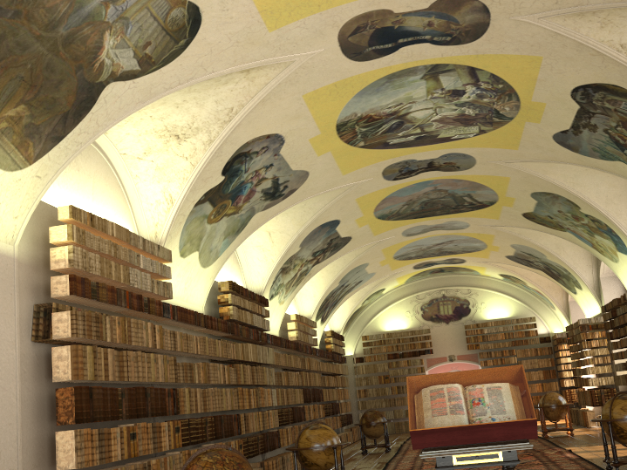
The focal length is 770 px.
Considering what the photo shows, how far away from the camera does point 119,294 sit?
1186cm

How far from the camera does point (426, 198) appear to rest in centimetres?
2333

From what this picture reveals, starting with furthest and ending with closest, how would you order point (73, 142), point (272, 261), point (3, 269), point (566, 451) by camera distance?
1. point (272, 261)
2. point (566, 451)
3. point (73, 142)
4. point (3, 269)

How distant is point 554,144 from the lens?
17.4 metres

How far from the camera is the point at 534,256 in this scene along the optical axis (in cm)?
3008

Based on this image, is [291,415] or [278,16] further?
[291,415]

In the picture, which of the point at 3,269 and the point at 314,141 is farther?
the point at 314,141

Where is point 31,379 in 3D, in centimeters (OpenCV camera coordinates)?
(-374, 192, 1027)

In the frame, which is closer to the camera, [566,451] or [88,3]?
[88,3]

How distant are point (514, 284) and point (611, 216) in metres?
18.0

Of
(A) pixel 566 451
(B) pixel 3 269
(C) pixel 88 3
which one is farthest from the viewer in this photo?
(A) pixel 566 451

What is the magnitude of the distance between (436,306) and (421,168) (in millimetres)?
19560

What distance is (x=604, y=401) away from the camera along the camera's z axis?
1069 inches

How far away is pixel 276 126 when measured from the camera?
14.6m

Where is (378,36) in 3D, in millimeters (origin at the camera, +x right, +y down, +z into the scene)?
(1044, -3214, 12529)

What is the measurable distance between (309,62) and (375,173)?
24.1ft

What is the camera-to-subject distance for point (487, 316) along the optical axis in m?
38.2

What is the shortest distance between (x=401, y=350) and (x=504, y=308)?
552 cm

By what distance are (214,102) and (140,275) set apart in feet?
10.4

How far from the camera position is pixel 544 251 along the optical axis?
93.1 feet

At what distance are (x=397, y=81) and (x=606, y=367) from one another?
1747 cm

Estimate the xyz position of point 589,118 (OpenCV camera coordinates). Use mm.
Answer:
(5473, -2313, 15309)

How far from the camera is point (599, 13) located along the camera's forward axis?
1164 centimetres
